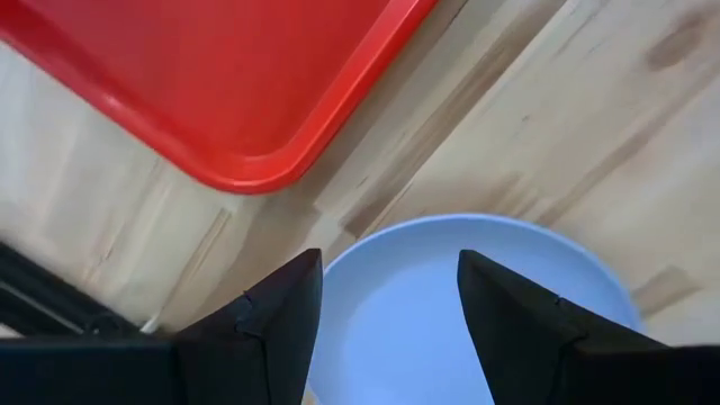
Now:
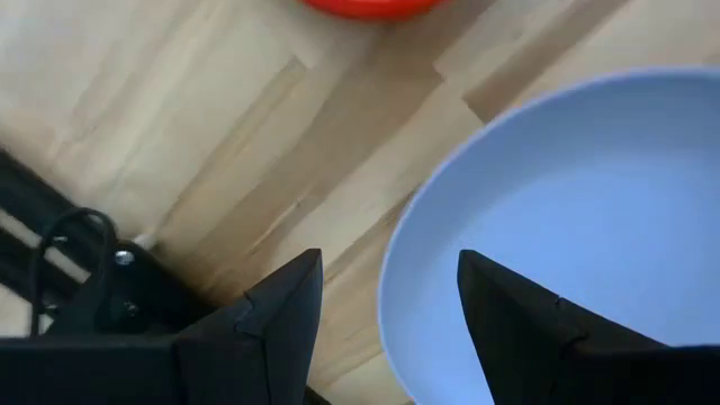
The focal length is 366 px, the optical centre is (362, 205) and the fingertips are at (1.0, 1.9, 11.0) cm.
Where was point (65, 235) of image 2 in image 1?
[98, 328]
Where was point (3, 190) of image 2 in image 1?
[58, 303]
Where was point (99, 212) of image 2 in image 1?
[119, 310]
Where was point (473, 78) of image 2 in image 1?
[340, 211]
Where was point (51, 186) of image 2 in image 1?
[86, 295]
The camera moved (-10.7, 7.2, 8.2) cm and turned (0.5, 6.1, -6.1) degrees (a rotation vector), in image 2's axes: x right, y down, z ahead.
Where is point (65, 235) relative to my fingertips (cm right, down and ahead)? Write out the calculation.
Same point in image 1: (98, 328)
Lens distortion: small
With the camera's turn undone = (98, 328) rotated by (-0.5, -6.1, 6.1) degrees = (19, 309)
Parallax in y = 309 - 235 = 74 px
Pixels from centre = 309 - 205 = 104 px
Depth = (focal length · move down - pixels from centre · move ahead) / parallax = (366 · 7.2 - 104 · 8.2) / 74 = (2635.2 - 852.8) / 74 = 1782.4 / 74 = 24.1 cm
Right of the camera ≈ -19.9 cm
Down from the camera ≈ 2.0 cm
Offset = (right, down, depth) - fingertips = (-19.9, 2.0, 24.1) - (1.0, 1.9, 11.0) = (-20.9, 0.1, 13.1) cm
Between the fingers? no
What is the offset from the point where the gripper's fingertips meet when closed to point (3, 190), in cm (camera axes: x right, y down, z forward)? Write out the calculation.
Same point in image 1: (58, 303)
Lens distortion: small
With the camera's turn undone = (58, 303) rotated by (-0.5, -6.1, 6.1) degrees = (-26, 278)
Parallax in y = 278 - 190 = 88 px
Pixels from centre = 278 - 205 = 73 px
Depth = (focal length · move down - pixels from centre · move ahead) / parallax = (366 · 7.2 - 73 · 8.2) / 88 = (2635.2 - 598.6) / 88 = 2036.6 / 88 = 23.1 cm
Right of the camera ≈ -23.0 cm
Down from the camera ≈ -1.0 cm
Offset = (right, down, depth) - fingertips = (-23.0, -1.0, 23.1) - (1.0, 1.9, 11.0) = (-24.0, -2.9, 12.1) cm
Between the fingers? no
